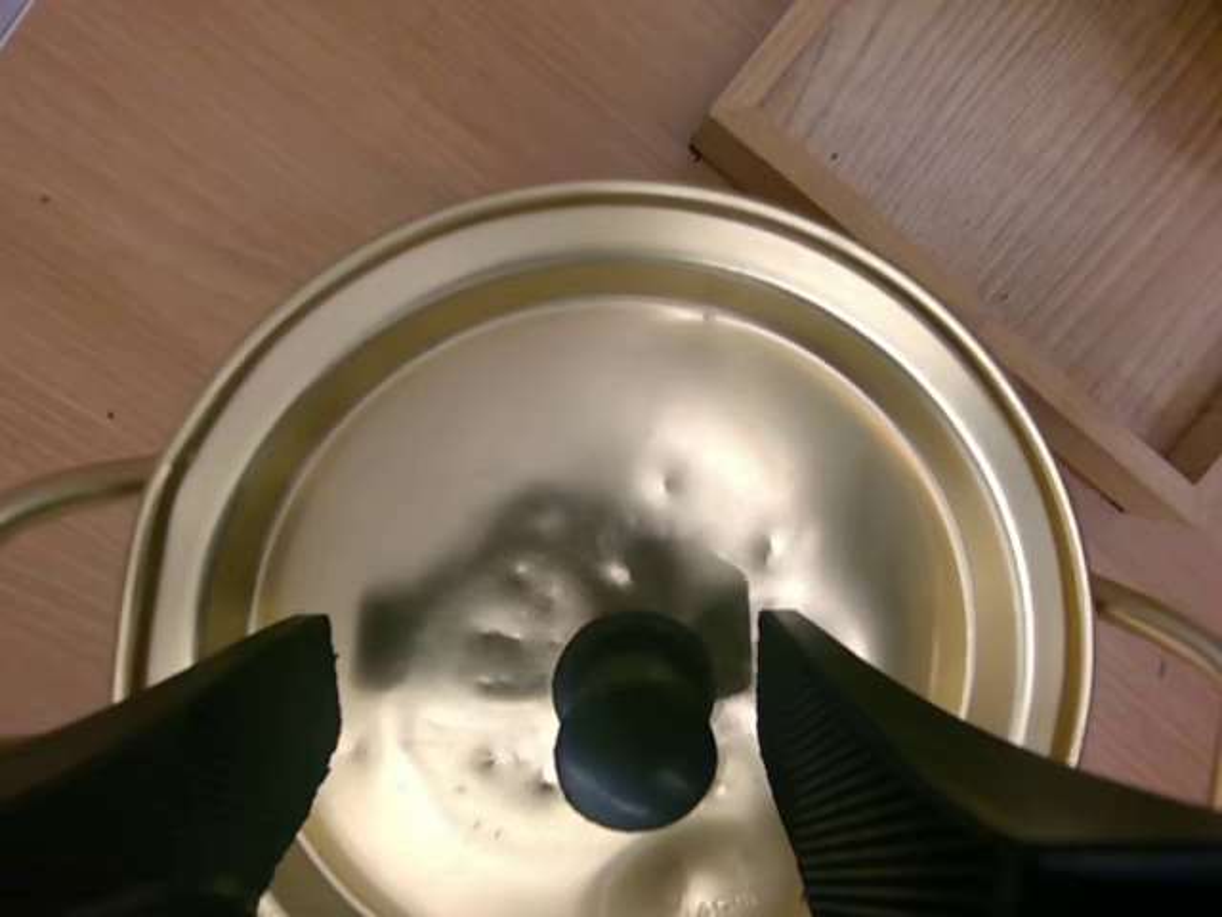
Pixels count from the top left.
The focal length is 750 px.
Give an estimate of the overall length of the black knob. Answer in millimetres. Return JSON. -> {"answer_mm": 34}
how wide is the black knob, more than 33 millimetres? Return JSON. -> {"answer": false}
